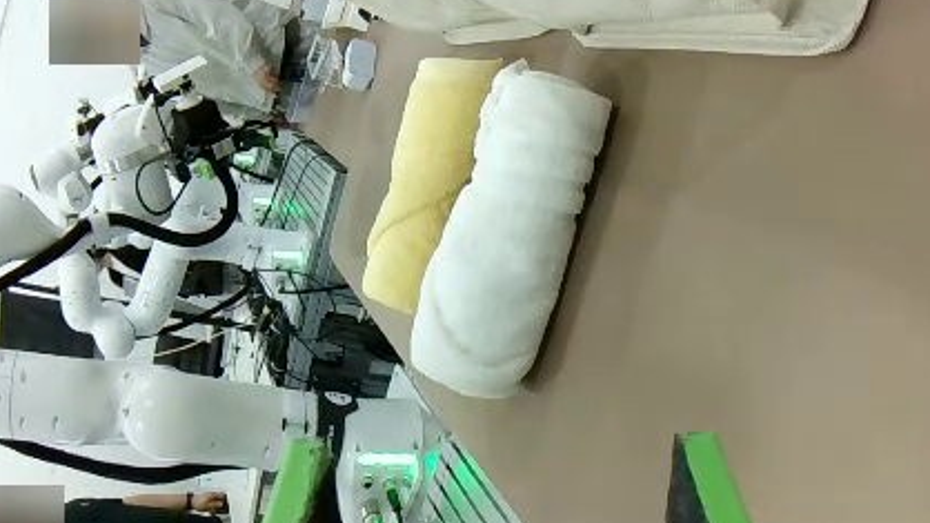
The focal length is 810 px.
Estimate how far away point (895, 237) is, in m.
0.30
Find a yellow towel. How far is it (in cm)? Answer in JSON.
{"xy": [432, 163], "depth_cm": 64.8}
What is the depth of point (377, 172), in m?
1.02
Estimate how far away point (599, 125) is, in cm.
49.3
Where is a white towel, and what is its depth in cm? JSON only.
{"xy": [492, 285], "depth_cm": 49.3}
